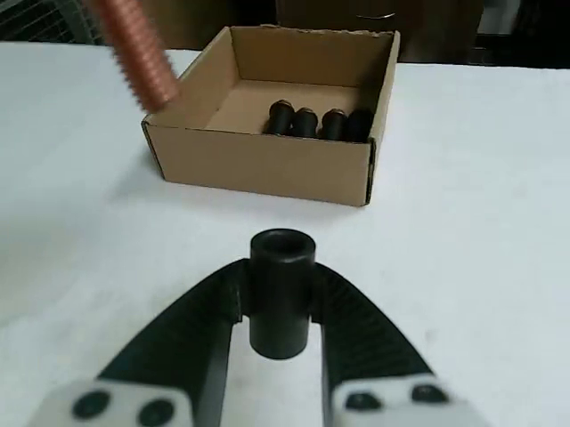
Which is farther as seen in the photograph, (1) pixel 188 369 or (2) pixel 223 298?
(2) pixel 223 298

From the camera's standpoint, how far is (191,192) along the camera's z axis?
0.284 meters

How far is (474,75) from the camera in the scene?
0.368 m

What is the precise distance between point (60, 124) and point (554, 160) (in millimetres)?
399

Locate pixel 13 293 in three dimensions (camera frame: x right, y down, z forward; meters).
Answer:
(-0.163, 0.046, 0.234)

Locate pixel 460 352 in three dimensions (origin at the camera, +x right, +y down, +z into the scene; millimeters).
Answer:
(78, 65, 190)

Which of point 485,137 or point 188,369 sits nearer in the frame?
point 188,369

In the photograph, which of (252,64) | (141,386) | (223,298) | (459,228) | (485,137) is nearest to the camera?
(141,386)

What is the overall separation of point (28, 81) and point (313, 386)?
0.432 metres

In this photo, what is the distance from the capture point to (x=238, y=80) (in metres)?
0.381

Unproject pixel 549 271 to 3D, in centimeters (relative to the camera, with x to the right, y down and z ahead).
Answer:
(13.8, 3.1, 21.6)

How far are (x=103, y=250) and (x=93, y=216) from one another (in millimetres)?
35

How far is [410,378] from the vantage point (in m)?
0.082

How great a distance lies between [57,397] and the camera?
0.074 metres

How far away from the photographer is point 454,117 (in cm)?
32.5

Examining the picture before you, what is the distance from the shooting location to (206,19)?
126.1cm

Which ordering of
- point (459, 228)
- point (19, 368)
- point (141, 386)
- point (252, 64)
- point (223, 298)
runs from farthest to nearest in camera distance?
point (252, 64) > point (459, 228) > point (19, 368) > point (223, 298) > point (141, 386)

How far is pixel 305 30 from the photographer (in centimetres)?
34.1

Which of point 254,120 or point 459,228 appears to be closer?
point 459,228

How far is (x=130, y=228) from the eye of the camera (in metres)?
0.264

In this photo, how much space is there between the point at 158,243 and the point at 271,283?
15.6cm

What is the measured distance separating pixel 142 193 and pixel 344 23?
37.65 inches

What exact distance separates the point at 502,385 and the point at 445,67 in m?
0.302
